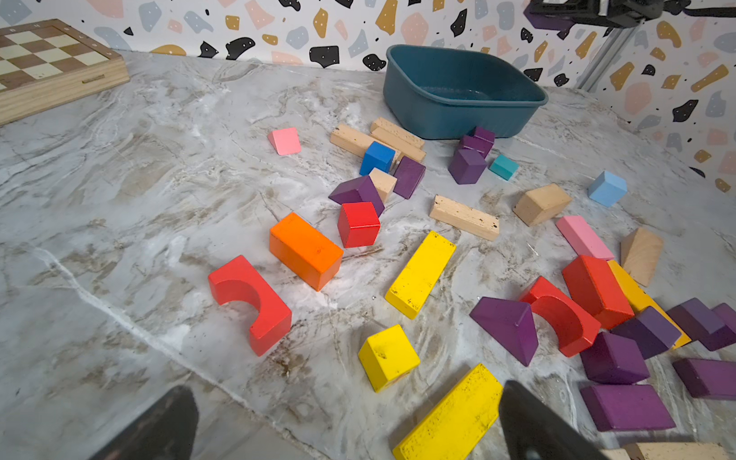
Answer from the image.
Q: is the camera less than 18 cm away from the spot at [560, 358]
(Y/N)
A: N
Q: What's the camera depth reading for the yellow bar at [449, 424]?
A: 19.9 cm
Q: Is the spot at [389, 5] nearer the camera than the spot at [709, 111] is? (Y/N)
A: Y
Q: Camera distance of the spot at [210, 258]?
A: 23.8 cm
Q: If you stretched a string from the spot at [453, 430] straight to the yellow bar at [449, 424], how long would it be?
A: 0.4 cm
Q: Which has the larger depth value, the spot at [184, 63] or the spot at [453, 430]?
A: the spot at [184, 63]
